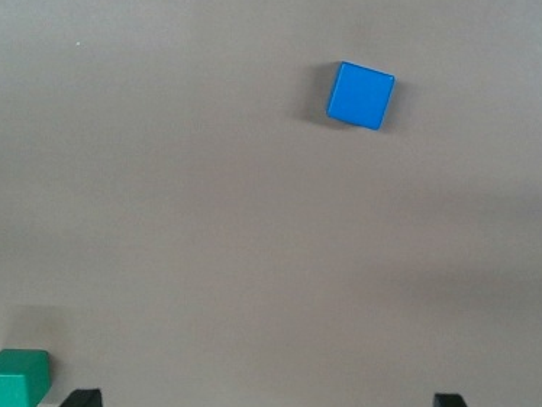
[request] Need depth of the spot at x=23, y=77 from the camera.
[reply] The camera sees the spot at x=23, y=77 at a depth of 551 mm.
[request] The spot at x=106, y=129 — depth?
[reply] The distance from the camera to the spot at x=106, y=129 is 560 mm.
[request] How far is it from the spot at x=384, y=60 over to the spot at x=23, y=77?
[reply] Measured point to point, the spot at x=384, y=60 and the spot at x=23, y=77 are 345 mm apart.
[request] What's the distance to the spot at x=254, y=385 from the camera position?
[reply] Relative to the camera, the spot at x=254, y=385 sits at a depth of 625 mm.
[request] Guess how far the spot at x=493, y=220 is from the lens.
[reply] The range from the camera to the spot at x=493, y=220 is 563 mm.
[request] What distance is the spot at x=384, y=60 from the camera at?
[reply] Seen from the camera, the spot at x=384, y=60 lies at a depth of 529 mm.
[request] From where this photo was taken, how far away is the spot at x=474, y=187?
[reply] The camera sees the spot at x=474, y=187 at a depth of 555 mm.
